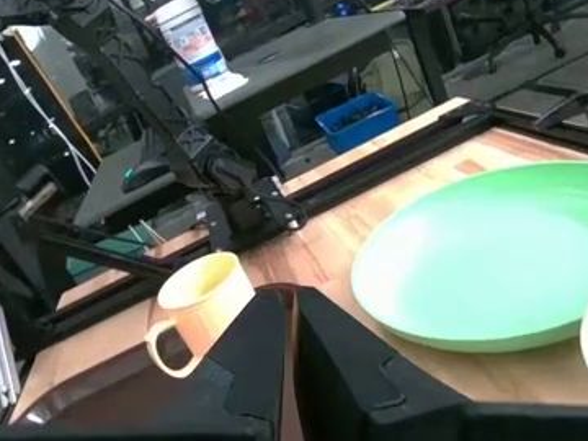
sideways + vertical offset from gripper axis to the cream handle
In centimeters, please. Return JSON. Positive means right and down.
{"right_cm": -7.6, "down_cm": 20.9}
Along the gripper's pointing direction, how far is the fingertip plane from the cup? In centimeters, please. Return JSON.
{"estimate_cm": 31.5}
Figure out the distance from the fingertips to the plate at column 485, row 265. In centimeters, please. Return JSON.
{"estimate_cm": 42.1}
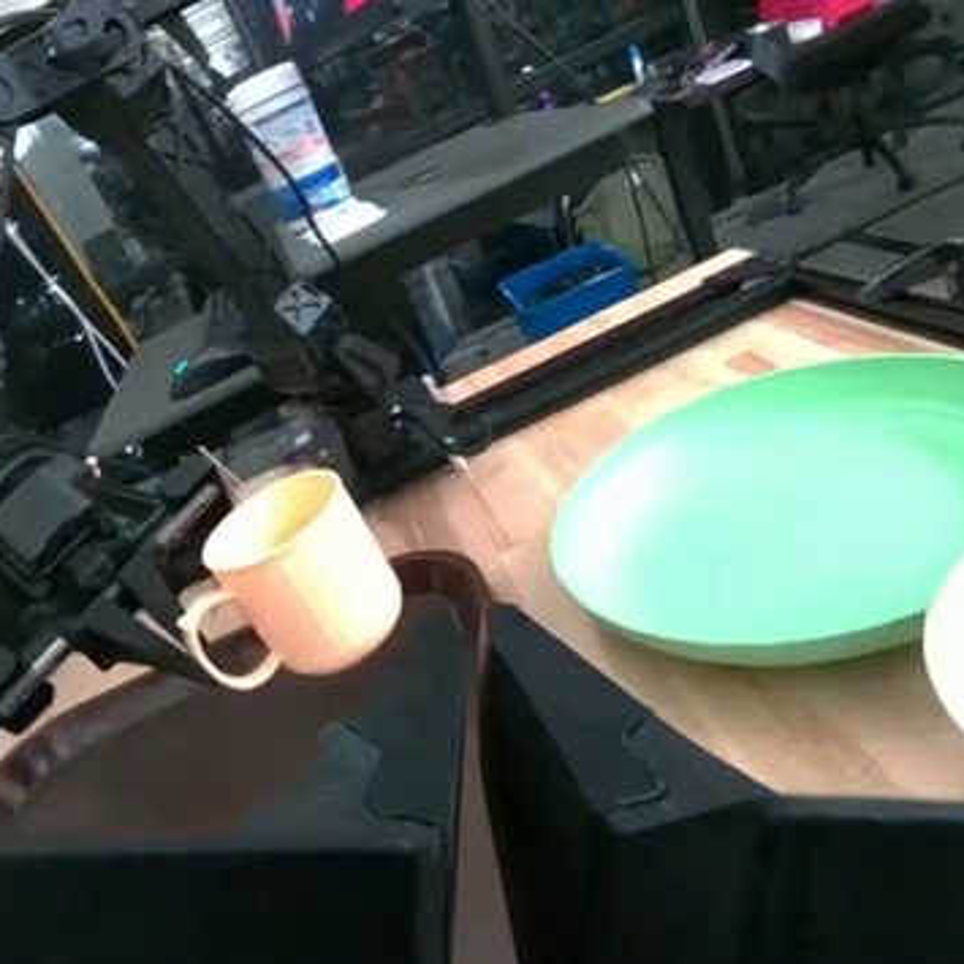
Along the gripper's pointing direction, how far is the fingertip plane from the cup? In centimeters, please. Return JSON.
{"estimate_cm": 32.4}
Figure out the distance from the fingertips to the plate at column 769, row 525. In centimeters, please. Return JSON.
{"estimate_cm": 41.4}
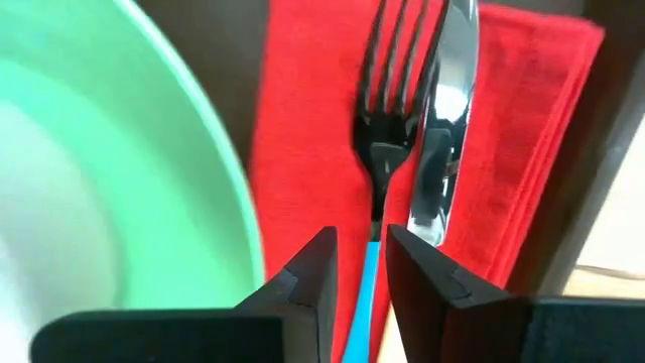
Along the gripper's pointing direction, how far is the fingertip plane from the knife at column 450, row 101? In centimeters, please. Return JSON.
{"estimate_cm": 3.2}
Figure out the distance from the fingertips to the fork. In centimeters, please. Return JSON.
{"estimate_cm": 4.7}
